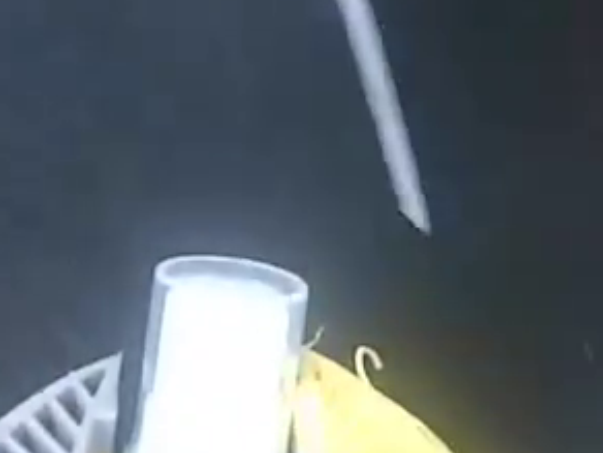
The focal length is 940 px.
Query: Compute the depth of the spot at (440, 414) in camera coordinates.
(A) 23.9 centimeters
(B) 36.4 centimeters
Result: (A)
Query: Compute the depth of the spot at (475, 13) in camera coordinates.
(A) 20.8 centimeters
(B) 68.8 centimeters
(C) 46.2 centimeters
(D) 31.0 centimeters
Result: (A)
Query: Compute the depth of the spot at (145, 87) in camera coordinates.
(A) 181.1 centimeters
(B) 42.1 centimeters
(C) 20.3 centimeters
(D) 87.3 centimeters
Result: (C)
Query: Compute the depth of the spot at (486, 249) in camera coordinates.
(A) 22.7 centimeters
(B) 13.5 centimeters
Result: (A)
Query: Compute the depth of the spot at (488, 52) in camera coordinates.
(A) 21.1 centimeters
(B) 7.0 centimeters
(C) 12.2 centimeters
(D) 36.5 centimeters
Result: (A)
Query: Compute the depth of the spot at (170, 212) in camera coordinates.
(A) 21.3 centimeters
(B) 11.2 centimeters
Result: (A)
